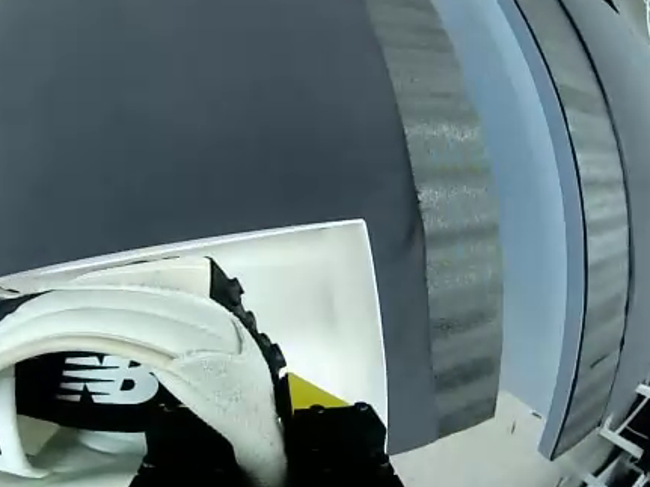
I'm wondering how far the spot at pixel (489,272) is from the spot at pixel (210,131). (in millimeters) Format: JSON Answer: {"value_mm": 384}
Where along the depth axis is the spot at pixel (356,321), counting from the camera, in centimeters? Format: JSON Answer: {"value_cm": 20.5}
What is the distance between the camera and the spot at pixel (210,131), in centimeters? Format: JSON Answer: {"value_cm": 32.1}
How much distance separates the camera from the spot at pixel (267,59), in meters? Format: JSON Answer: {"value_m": 0.332}
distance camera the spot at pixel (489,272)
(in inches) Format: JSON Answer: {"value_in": 15.1}
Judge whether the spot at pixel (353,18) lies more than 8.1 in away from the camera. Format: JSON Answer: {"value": true}
